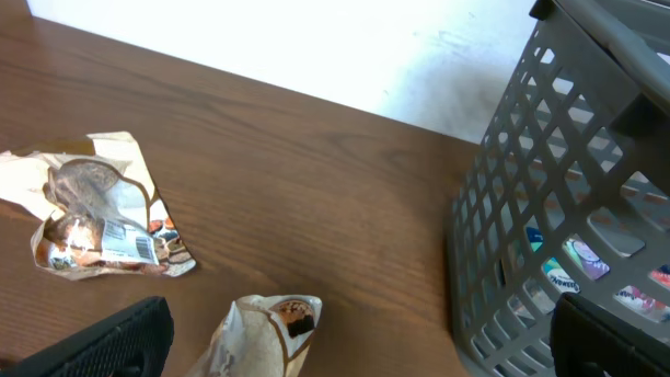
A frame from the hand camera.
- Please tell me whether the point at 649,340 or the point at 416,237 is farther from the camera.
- That's the point at 416,237.
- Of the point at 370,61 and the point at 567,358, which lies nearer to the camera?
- the point at 567,358
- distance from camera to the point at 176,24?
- Around 0.565 m.
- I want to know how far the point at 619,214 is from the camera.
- It's 0.163 m away.
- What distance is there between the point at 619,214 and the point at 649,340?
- They're about 0.123 m apart.
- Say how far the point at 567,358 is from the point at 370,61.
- That's roughly 0.531 m.
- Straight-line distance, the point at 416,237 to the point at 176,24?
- Approximately 0.492 m.
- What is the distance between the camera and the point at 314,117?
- Looks like 0.560 m.
